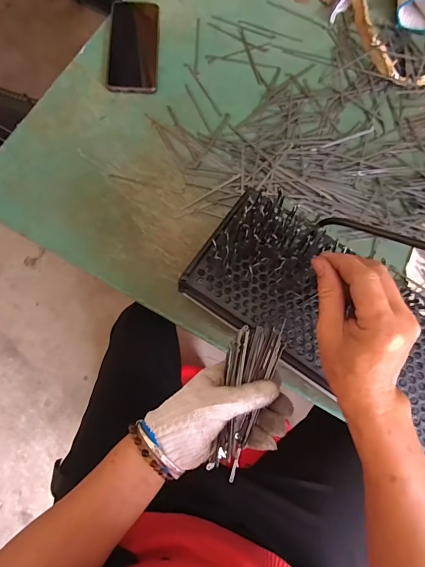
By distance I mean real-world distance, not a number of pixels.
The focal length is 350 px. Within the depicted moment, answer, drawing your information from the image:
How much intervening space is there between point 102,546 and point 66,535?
34 mm

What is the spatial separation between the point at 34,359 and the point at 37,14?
1373mm

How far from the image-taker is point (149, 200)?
49.6 centimetres

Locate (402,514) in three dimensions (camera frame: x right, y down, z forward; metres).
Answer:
(0.141, 0.171, 0.259)

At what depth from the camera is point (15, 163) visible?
497 mm

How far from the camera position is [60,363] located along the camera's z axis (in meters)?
1.032

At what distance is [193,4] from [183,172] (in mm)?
320

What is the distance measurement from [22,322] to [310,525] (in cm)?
93.2

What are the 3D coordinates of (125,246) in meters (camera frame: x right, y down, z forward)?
(-0.120, -0.050, 0.477)

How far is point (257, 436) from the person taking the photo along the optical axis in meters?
0.326

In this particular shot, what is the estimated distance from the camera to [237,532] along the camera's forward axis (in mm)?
433

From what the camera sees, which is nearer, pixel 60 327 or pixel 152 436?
pixel 152 436

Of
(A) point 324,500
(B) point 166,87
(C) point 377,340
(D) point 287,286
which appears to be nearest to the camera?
(C) point 377,340

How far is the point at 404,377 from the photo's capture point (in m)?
0.375

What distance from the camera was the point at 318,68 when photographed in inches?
22.85

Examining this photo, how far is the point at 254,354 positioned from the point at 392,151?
40.5cm

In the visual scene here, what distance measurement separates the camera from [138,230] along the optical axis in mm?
484

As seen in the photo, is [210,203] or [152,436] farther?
[210,203]

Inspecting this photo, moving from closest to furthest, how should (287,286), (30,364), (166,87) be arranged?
(287,286), (166,87), (30,364)

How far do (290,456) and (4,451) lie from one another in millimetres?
868

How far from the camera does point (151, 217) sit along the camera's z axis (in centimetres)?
48.9

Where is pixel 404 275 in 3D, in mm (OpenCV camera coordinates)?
(268, -11, 497)

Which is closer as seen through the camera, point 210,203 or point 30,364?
point 210,203
